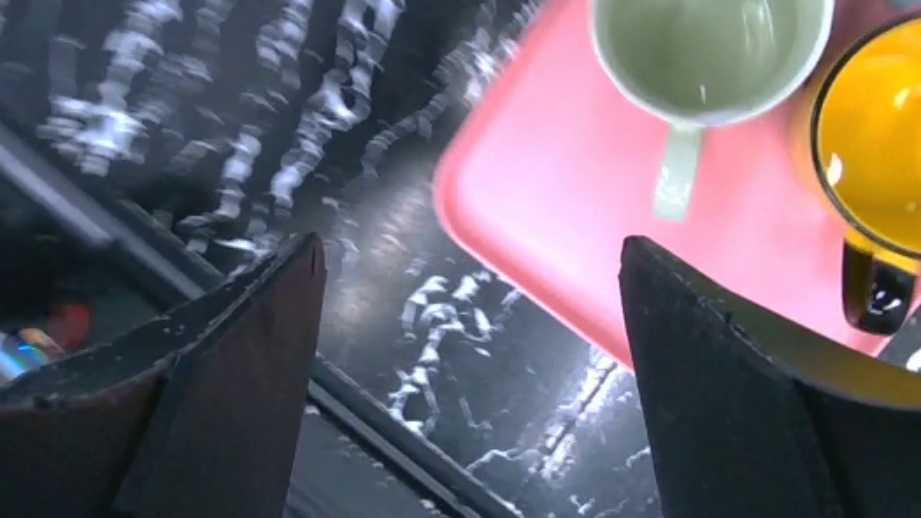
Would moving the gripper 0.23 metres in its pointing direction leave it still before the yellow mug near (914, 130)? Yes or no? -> no
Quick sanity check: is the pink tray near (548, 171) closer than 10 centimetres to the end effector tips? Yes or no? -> no
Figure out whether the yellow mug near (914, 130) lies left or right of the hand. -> right
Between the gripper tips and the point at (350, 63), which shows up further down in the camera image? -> the gripper tips
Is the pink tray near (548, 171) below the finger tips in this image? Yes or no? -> no
